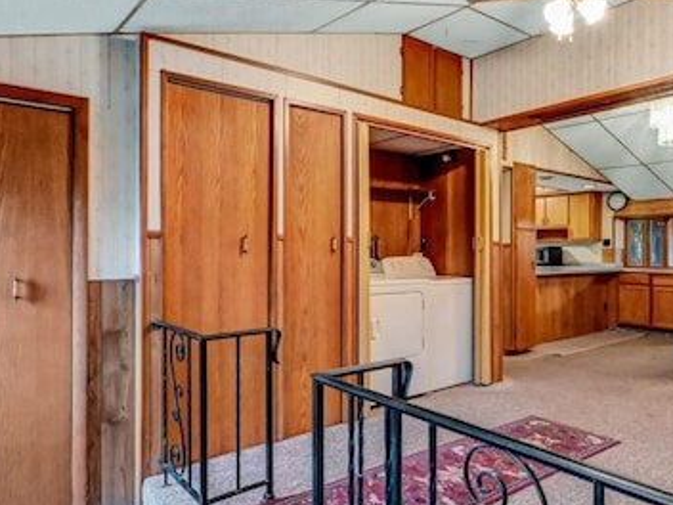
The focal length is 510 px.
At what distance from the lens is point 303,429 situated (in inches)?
120

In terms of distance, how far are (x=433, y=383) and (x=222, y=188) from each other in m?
2.21

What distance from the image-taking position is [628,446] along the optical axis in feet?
9.23

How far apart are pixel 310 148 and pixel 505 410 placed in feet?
7.22

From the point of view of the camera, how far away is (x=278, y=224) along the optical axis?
2.92m

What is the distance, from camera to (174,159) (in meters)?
2.56

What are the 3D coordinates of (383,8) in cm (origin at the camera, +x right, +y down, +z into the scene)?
(26, -135, 281)

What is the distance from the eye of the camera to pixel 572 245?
744cm

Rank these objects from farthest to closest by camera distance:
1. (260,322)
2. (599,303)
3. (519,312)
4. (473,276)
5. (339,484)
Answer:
(599,303) → (519,312) → (473,276) → (260,322) → (339,484)

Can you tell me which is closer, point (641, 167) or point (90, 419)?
point (90, 419)

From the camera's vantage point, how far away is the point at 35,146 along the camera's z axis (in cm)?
233

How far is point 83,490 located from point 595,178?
6447 mm

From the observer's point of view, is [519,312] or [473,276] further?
[519,312]

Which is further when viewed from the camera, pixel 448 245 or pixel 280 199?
pixel 448 245

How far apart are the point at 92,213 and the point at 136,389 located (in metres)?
0.85

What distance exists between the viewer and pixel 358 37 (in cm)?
332

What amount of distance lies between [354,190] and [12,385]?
81.4 inches

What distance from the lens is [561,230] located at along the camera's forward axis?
25.0 feet

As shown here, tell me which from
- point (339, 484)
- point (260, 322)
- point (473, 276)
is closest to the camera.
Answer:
point (339, 484)

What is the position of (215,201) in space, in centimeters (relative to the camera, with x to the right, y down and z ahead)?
(-63, -27, 271)

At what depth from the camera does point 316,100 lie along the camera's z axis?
10.3 ft

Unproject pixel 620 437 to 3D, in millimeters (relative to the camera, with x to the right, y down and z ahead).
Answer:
(1677, 1085, 2960)

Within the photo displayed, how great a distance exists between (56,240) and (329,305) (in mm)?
1527
